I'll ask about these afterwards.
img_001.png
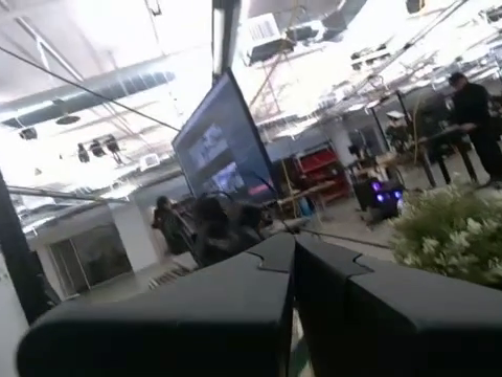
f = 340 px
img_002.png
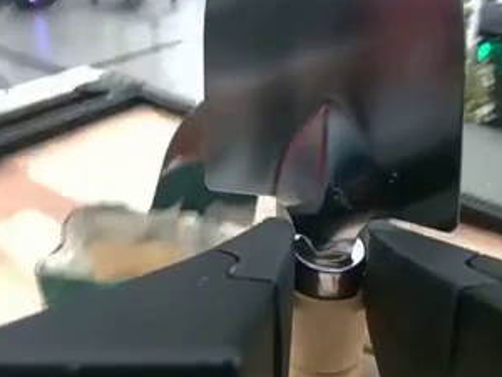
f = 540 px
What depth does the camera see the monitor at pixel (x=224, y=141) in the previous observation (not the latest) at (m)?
1.29
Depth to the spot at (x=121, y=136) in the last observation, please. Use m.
0.63
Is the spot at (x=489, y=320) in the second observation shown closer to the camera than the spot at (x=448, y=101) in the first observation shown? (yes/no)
yes
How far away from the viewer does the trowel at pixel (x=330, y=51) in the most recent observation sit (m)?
0.10
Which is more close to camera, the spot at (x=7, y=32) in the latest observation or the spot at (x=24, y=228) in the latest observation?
spot at (x=24, y=228) in the latest observation
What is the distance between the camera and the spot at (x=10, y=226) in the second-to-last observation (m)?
0.68
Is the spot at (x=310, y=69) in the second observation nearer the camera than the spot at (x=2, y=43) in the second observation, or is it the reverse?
spot at (x=310, y=69) in the second observation
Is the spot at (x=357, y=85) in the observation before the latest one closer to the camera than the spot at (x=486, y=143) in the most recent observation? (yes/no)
no
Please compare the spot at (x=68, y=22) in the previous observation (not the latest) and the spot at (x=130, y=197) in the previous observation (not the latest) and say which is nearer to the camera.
spot at (x=68, y=22) in the previous observation (not the latest)
